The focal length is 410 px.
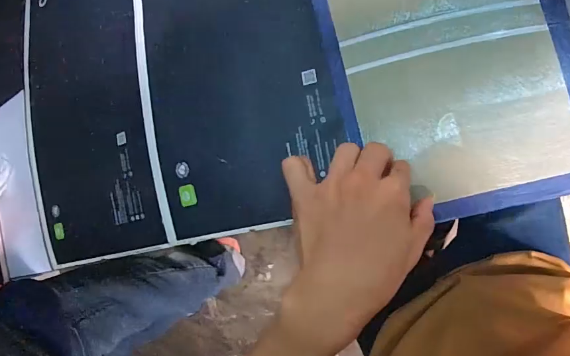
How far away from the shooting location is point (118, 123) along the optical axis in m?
0.560

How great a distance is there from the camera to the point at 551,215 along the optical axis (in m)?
0.438

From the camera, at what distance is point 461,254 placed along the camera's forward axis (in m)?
0.456

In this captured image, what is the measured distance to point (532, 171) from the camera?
0.937 feet

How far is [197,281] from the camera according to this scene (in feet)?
3.482

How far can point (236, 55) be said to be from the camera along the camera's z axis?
48.7 cm

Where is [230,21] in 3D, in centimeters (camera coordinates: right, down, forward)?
(-7.7, -19.7, 48.8)

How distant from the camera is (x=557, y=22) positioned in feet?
0.903

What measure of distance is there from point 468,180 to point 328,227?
132 mm

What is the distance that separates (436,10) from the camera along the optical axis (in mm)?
311

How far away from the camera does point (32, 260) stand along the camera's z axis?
664mm

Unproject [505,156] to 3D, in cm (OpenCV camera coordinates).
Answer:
(17.6, -2.0, 29.2)

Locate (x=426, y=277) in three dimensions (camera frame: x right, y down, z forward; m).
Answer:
(0.172, 0.122, 0.468)
